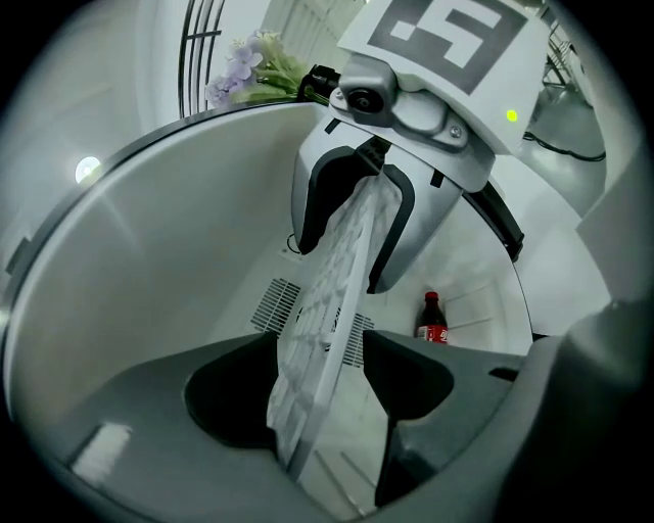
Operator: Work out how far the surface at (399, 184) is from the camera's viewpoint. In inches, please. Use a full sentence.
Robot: Seen from the camera, the surface at (399, 184) lies at a depth of 3.1 in.
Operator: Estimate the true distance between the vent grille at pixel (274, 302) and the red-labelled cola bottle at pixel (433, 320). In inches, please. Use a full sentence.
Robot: A string stretched from the vent grille at pixel (274, 302) to the red-labelled cola bottle at pixel (433, 320) would measure 11.6 in.
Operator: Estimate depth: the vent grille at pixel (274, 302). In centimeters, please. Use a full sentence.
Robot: The estimated depth of the vent grille at pixel (274, 302) from the camera is 22.5 cm.
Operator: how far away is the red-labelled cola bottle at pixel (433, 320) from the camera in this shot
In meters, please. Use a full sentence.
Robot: The z-distance from the camera to the red-labelled cola bottle at pixel (433, 320) is 0.255 m.
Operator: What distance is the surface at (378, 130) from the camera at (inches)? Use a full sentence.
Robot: The range from the camera to the surface at (378, 130) is 2.7 in.
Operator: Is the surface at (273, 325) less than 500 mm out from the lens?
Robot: yes
